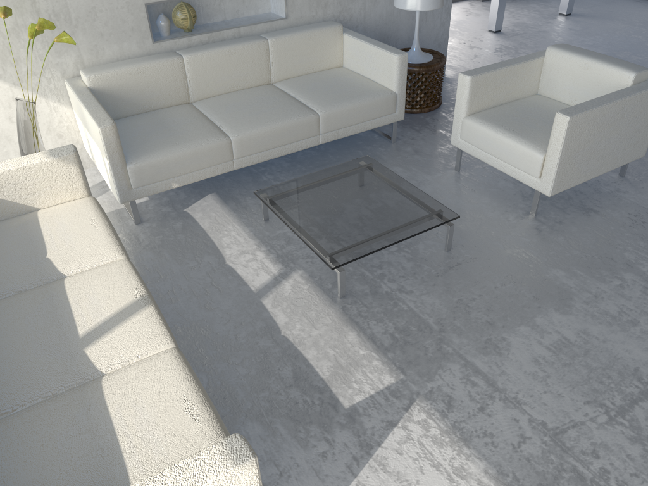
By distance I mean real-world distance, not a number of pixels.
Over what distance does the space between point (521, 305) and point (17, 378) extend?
76.7 inches

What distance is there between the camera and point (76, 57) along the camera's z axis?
324 cm

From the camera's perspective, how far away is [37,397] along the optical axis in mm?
1660

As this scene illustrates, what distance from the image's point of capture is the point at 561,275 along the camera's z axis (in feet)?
8.57

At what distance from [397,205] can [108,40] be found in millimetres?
1969

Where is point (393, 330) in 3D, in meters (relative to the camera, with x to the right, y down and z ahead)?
(0.29, 0.37, 2.35)

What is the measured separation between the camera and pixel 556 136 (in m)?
2.71

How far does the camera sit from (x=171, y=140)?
9.89 feet

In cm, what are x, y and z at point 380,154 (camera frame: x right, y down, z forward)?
(36, -58, 365)

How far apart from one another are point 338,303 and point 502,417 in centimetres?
84

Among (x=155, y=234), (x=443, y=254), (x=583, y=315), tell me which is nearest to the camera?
(x=583, y=315)

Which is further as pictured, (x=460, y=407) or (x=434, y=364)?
(x=434, y=364)

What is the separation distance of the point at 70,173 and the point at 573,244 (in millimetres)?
2416

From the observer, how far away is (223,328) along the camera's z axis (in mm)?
2392

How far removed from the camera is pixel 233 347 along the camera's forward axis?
2.30 meters

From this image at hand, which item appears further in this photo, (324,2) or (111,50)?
(324,2)

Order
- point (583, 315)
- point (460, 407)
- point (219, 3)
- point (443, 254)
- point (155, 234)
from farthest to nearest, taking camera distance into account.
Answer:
1. point (219, 3)
2. point (155, 234)
3. point (443, 254)
4. point (583, 315)
5. point (460, 407)

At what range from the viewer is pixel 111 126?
107 inches

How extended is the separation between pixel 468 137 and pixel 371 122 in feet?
2.14

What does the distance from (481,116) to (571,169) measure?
0.60 m

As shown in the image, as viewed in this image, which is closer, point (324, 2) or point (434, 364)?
point (434, 364)

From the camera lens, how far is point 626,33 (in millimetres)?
5613

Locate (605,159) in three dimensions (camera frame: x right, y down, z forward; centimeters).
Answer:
(149, -44, 298)
